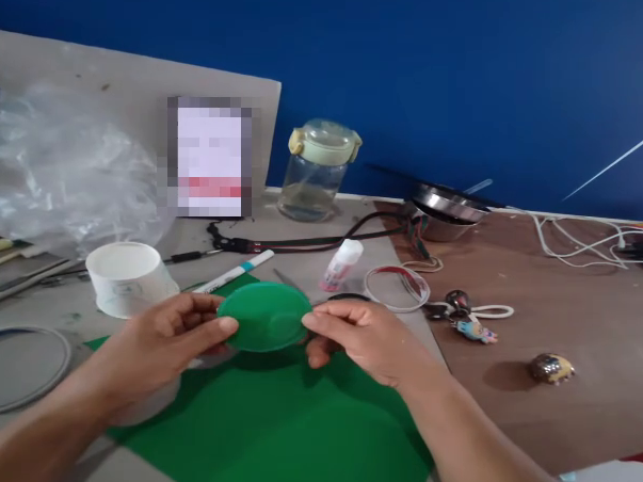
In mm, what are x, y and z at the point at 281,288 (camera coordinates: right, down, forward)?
(-31, 51, 268)

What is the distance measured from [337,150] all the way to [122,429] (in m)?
0.392

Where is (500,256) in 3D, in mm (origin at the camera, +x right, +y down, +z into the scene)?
(284, 34, 520)

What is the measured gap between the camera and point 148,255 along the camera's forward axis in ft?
0.962

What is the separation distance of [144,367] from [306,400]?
146 mm

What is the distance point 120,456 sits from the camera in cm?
23.0

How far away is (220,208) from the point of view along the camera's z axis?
44.8 centimetres

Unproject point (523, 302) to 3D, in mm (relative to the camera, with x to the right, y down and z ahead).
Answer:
(281, 113, 445)

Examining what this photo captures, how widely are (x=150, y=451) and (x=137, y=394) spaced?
8.3cm

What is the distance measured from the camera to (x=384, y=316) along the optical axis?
259mm

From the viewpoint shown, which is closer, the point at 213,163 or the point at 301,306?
the point at 301,306

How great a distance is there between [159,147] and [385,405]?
412 mm

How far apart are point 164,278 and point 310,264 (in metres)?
0.171

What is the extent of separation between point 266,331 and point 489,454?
202 mm

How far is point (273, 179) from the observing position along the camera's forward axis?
525 mm

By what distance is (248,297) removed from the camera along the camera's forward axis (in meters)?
0.263

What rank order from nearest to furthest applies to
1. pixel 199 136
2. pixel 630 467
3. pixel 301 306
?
pixel 301 306, pixel 199 136, pixel 630 467

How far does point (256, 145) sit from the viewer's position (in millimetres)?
445

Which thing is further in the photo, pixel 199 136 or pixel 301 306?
pixel 199 136

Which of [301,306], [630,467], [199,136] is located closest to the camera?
[301,306]

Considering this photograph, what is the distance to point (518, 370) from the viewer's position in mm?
355

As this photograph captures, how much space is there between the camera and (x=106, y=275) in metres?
0.278
